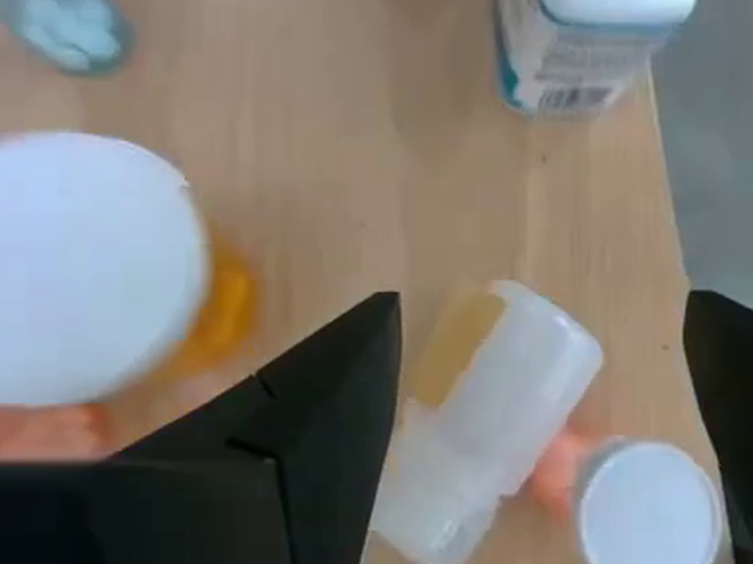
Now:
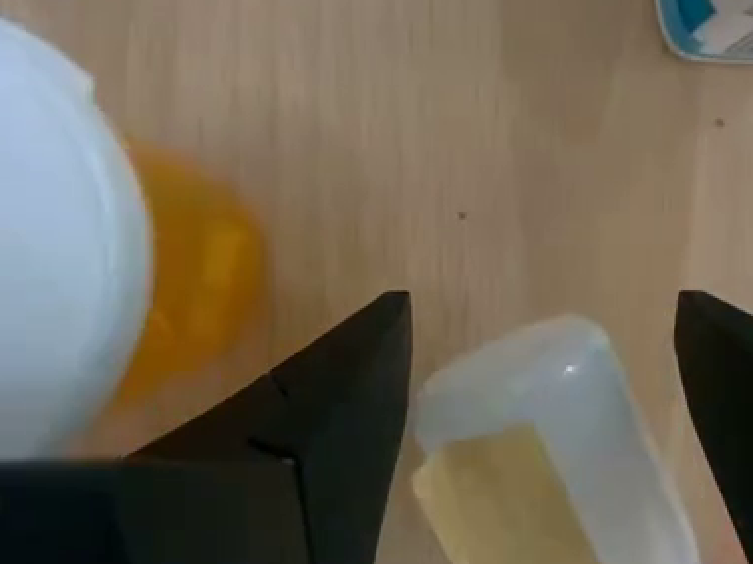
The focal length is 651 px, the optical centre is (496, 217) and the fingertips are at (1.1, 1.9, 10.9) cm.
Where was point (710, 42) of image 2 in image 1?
[525, 100]
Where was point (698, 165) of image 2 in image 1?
[529, 189]
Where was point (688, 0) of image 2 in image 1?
[506, 73]
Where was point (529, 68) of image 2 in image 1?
[409, 123]
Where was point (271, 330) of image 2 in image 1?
[256, 343]
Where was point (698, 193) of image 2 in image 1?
[529, 209]
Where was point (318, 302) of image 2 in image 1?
[287, 316]
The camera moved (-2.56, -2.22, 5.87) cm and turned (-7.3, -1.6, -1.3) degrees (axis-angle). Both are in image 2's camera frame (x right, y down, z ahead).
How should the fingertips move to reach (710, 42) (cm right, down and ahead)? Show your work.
Match in image 1: (525, 100)
Lens distortion: small
Corrected for the turn = (525, 100) rotated by (7.3, 1.6, 1.3) degrees = (548, 13)
Parallax in x = 548 − 710 = -162 px
Pixels from centre = 548 − 496 = 52 px
Depth = (focal length × move right − pixels from centre × move ahead) ÷ parallax = (651 × (-2.56) − 52 × 5.87) ÷ (-162) = (-1666.56 − 305.24) ÷ (-162) = -1971.8 ÷ (-162) = 12.2 cm
Right of the camera = (x − centre x) × depth ÷ focal length = (710 − 496) × 12.2 ÷ 651 = 4.0 cm
Down from the camera = (y − centre y) × depth ÷ focal length = (42 − 217) × 12.2 ÷ 651 = -3.3 cm
From the fingertips = (right, down, depth) − fingertips = (4.0, -3.3, 12.2) − (1.1, 1.9, 10.9) = (2.9, -5.2, 1.3) cm
Between the fingers? no
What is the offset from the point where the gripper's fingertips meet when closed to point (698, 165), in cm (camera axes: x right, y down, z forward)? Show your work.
Match in image 1: (529, 189)
Lens distortion: small
Corrected for the turn = (529, 189) rotated by (7.3, 1.6, 1.3) degrees = (549, 106)
Parallax in x = 549 − 698 = -149 px
Pixels from centre = 549 − 496 = 53 px
Depth = (focal length × move right − pixels from centre × move ahead) ÷ parallax = (651 × (-2.56) − 53 × 5.87) ÷ (-149) = (-1666.56 − 311.11) ÷ (-149) = -1977.67 ÷ (-149) = 13.3 cm
Right of the camera = (x − centre x) × depth ÷ focal length = (698 − 496) × 13.3 ÷ 651 = 4.1 cm
Down from the camera = (y − centre y) × depth ÷ focal length = (165 − 217) × 13.3 ÷ 651 = -1.1 cm
From the fingertips = (right, down, depth) − fingertips = (4.1, -1.1, 13.3) − (1.1, 1.9, 10.9) = (3.0, -3.0, 2.4) cm
Between the fingers? no
